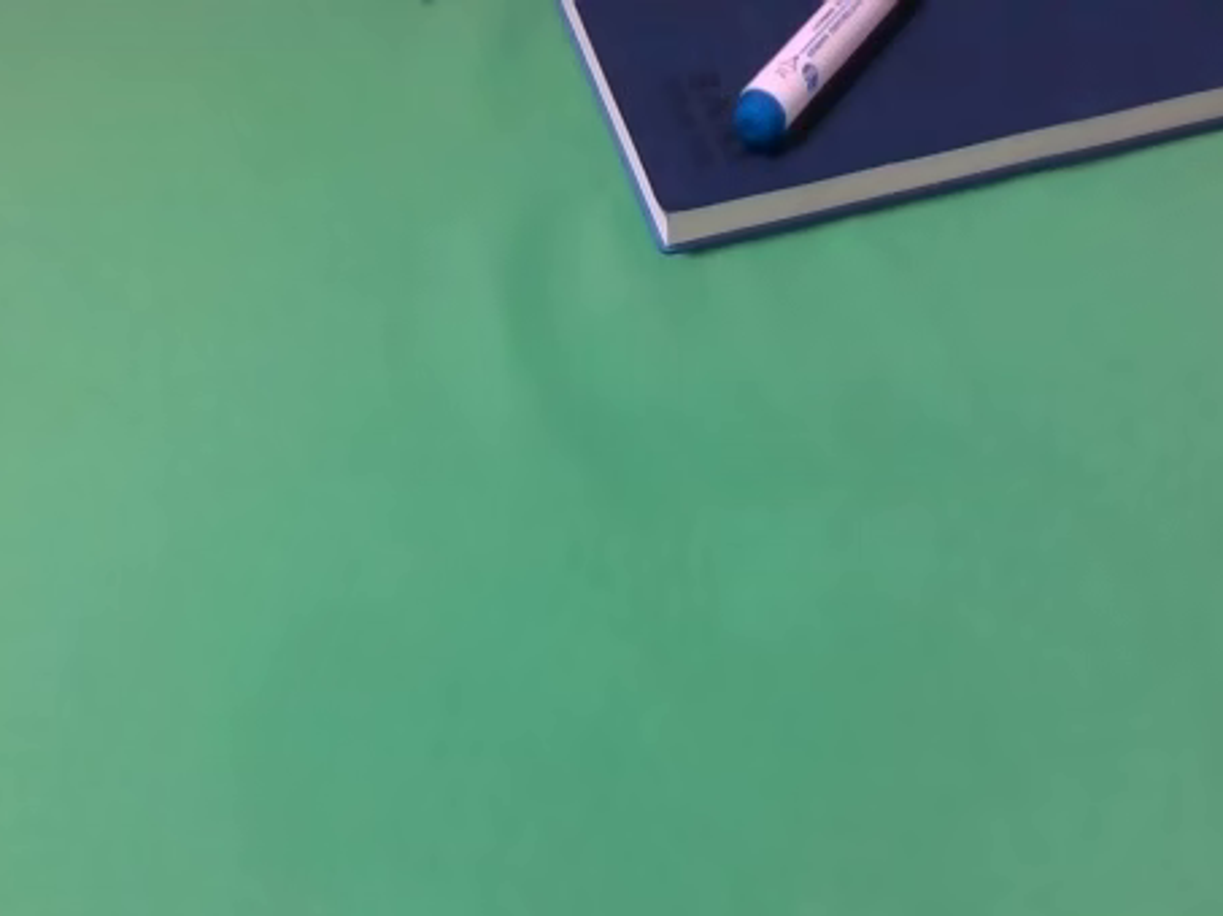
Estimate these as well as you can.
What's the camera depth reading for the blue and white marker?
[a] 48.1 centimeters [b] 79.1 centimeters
a
